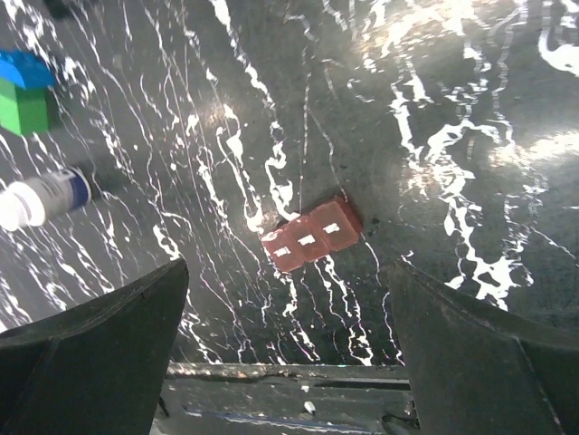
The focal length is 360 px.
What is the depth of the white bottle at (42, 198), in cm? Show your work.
Actual size ≈ 4.6 cm
Edge pixels: (37, 177), (48, 220)
Apparent size = √((48 - 37)² + (220 - 177)²) = 44 px
Distance from the camera = focal length · actual size / apparent size = 360 · 4.6 / 44 = 37.6 cm
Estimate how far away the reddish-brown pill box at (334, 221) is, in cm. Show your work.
Actual size ≈ 4.0 cm
Edge pixels: (324, 205), (350, 245)
Apparent size = √((350 - 324)² + (245 - 205)²) = 48 px
Distance from the camera = focal length · actual size / apparent size = 360 · 4.0 / 48 = 30.0 cm
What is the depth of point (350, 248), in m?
0.319
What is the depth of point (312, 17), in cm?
25.2
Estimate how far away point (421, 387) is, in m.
0.111
